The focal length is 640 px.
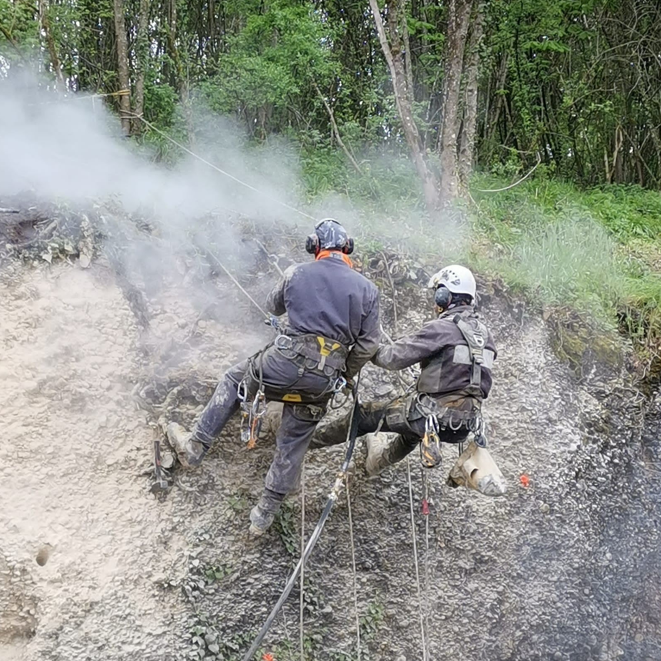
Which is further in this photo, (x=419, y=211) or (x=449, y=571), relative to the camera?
(x=419, y=211)

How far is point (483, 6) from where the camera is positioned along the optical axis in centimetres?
665

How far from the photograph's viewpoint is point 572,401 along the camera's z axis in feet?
17.1

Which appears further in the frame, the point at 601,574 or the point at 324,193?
the point at 324,193

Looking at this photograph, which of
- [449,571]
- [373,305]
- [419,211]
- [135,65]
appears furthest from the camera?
[135,65]

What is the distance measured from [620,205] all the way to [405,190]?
3.04 meters

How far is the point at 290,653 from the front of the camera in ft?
13.8

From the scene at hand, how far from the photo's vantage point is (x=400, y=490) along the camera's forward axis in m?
4.70

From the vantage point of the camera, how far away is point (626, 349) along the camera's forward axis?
5.51m

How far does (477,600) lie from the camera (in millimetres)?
4698

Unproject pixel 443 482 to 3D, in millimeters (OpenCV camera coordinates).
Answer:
(830, 1118, 4729)

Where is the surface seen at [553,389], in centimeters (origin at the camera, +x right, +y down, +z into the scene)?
(180, 47, 522)

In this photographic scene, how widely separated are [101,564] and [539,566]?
315 centimetres

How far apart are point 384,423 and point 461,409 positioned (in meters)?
0.53

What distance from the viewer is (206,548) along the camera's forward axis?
4108 millimetres

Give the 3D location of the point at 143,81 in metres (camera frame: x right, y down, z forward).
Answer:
(-2.41, -3.21, 8.18)

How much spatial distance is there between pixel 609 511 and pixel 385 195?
377 cm

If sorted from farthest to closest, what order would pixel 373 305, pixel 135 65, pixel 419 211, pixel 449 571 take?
pixel 135 65 > pixel 419 211 > pixel 449 571 > pixel 373 305

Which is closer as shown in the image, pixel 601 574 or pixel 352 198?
pixel 601 574

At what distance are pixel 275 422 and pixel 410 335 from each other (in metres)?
1.06

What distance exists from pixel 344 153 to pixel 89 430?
16.2 ft

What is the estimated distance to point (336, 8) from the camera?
9913mm

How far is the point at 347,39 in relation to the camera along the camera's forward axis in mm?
10033
